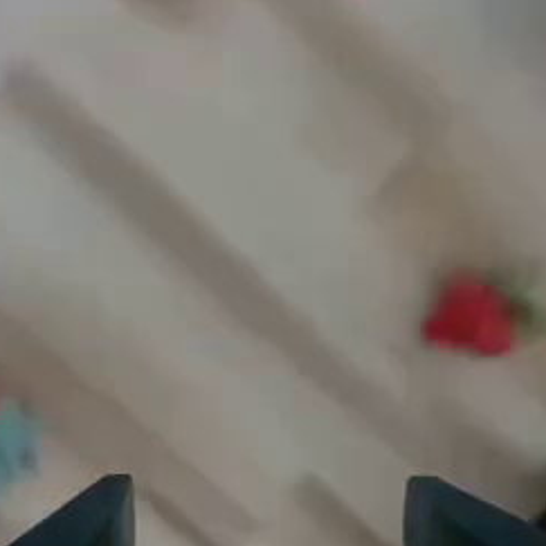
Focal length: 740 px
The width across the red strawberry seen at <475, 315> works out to 1.2 inches.
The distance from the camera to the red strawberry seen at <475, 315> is 11.0 inches.
